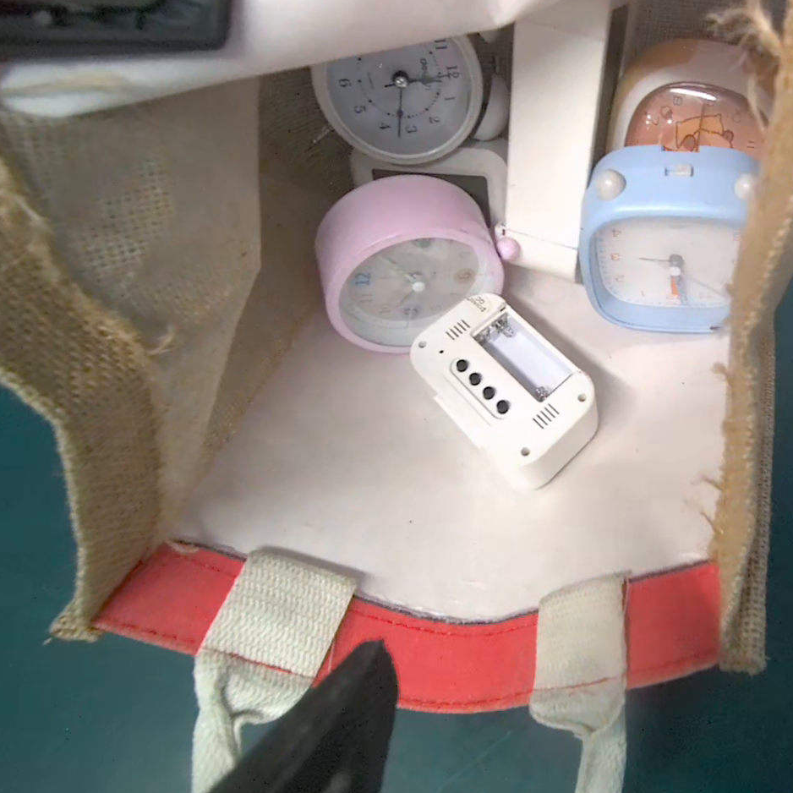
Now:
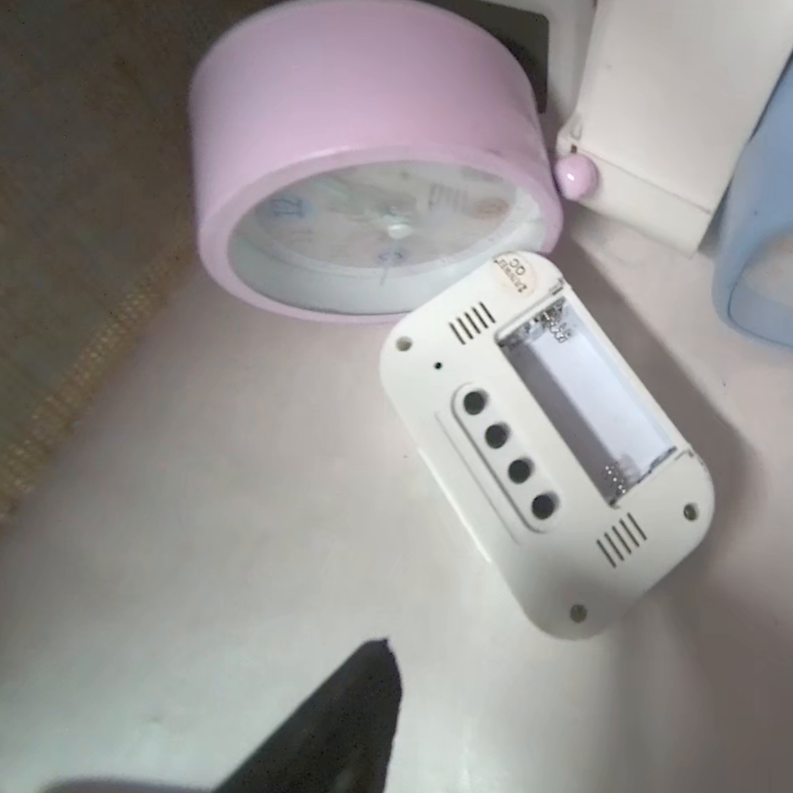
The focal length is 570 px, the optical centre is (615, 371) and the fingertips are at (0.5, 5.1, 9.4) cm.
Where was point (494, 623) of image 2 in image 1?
[485, 494]
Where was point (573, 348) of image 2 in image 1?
[515, 340]
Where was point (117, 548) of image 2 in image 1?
[287, 448]
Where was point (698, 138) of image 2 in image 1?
[561, 212]
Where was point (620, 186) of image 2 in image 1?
[530, 248]
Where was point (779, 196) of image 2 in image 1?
[589, 219]
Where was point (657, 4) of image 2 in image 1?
[530, 152]
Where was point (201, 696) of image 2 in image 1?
[329, 517]
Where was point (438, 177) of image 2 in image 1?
[436, 256]
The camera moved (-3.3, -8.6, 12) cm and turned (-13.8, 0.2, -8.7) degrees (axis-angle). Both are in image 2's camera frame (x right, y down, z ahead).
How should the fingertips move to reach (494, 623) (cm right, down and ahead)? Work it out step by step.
Match in image 1: (485, 494)
Lens distortion: small
Corrected for the turn = (485, 494) rotated by (13.8, -0.2, 8.7) degrees = (479, 335)
Shift in y = 335 - 623 = -288 px
Pixels from centre = 335 - 371 = -36 px
Depth = (focal length · move down - pixels from centre · move ahead) / shift = (570 · (-8.6) - (-36) · 12) / (-288) = (-4902 - (-432)) / (-288) = -4470 / (-288) = 15.5 cm
Right of the camera ≈ -3.3 cm
Down from the camera ≈ 6.4 cm
From the fingertips = (right, down, depth) - fingertips = (-3.3, 6.4, 15.5) - (0.5, 5.1, 9.4) = (-3.8, 1.3, 6.1) cm
Would closing now pinch that exact spot? no
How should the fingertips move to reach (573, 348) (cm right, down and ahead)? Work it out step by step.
Match in image 1: (515, 340)
Lens distortion: small
Corrected for the turn = (515, 340) rotated by (13.8, -0.2, 8.7) degrees = (525, 182)
Shift in y = 182 - 348 = -166 px
Pixels from centre = 182 - 371 = -189 px
Depth = (focal length · move down - pixels from centre · move ahead) / shift = (570 · (-8.6) - (-189) · 12) / (-166) = (-4902 - (-2268)) / (-166) = -2634 / (-166) = 15.9 cm
Right of the camera = (x - centre x) · depth / focal length = (573 - 615) · 15.9 / 570 = -1.2 cm
Down from the camera = (y - centre y) · depth / focal length = (348 - 371) · 15.9 / 570 = -0.6 cm
From the fingertips = (right, down, depth) - fingertips = (-1.2, -0.6, 15.9) - (0.5, 5.1, 9.4) = (-1.7, -5.7, 6.5) cm
Would closing now pinch that exact spot? no
